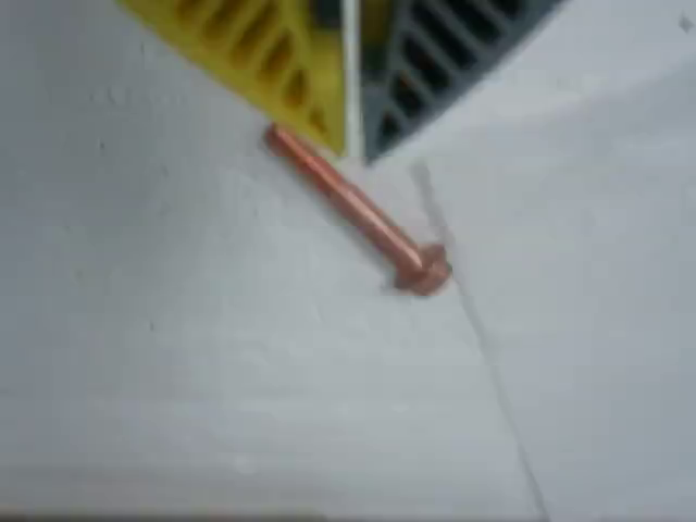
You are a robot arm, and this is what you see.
Q: Tell me how far into the scene point column 647, row 431 sits, measured from the camera. Use a full sentence.
A: Relative to the camera, point column 647, row 431 sits at a depth of 0.224 meters.
Q: Tell me how far into the scene point column 603, row 485 sits, measured from the camera. Use a full sentence.
A: Relative to the camera, point column 603, row 485 sits at a depth of 0.223 meters.
Q: Tell me how far into the scene point column 667, row 434 sits, measured from the camera. Use a full sentence.
A: Relative to the camera, point column 667, row 434 sits at a depth of 0.223 meters.
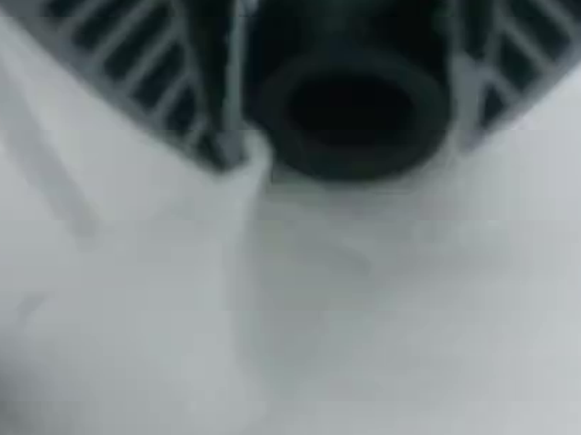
Q: Tell me how far into the scene point column 332, row 133 sits, measured from the camera. Use a full sentence.
A: Relative to the camera, point column 332, row 133 sits at a depth of 0.098 meters.
Q: Tell me how far into the scene the black sleeve at column 348, row 89 sits, measured from the camera. Use a full sentence.
A: Relative to the camera, the black sleeve at column 348, row 89 sits at a depth of 0.098 meters.
Q: Tell me how far into the scene point column 527, row 67 sits, measured from the camera. Use a full sentence.
A: Relative to the camera, point column 527, row 67 sits at a depth of 0.077 meters.
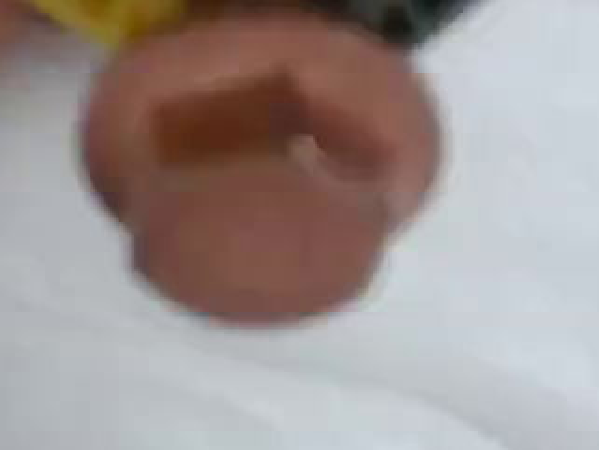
Q: Tell me how far into the scene point column 163, row 439 sits, measured from the camera. Use a full sentence.
A: Relative to the camera, point column 163, row 439 sits at a depth of 0.225 meters.
Q: Tell me how far into the scene point column 573, row 309 sits, measured from the camera. Use a full sentence.
A: Relative to the camera, point column 573, row 309 sits at a depth of 0.223 meters.
Q: Tell me how far into the scene point column 441, row 256 sits, measured from the camera. Use a full sentence.
A: Relative to the camera, point column 441, row 256 sits at a depth of 0.219 meters.
